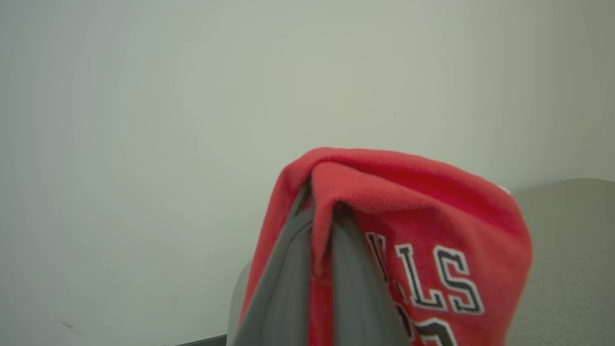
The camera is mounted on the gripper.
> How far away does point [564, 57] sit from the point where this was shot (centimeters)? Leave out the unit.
54.7
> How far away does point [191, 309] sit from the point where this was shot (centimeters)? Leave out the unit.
60.1
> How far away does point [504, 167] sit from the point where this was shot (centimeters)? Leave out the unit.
62.8
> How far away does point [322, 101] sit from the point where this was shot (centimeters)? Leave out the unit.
49.4
